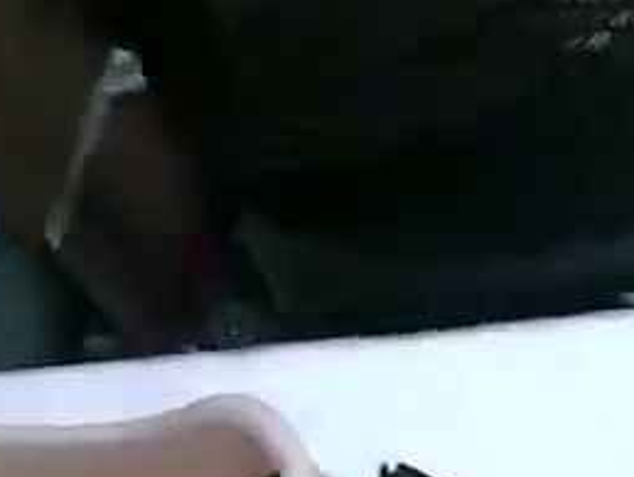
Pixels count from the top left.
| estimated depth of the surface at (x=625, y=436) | 37.8 centimetres |
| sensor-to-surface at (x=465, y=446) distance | 39.4 centimetres |
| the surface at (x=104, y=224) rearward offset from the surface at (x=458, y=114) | 51.1 centimetres |
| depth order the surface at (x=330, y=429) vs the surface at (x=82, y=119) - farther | The surface at (x=82, y=119) |
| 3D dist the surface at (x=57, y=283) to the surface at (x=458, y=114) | 68.2 centimetres |
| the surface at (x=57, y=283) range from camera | 126.9 centimetres |
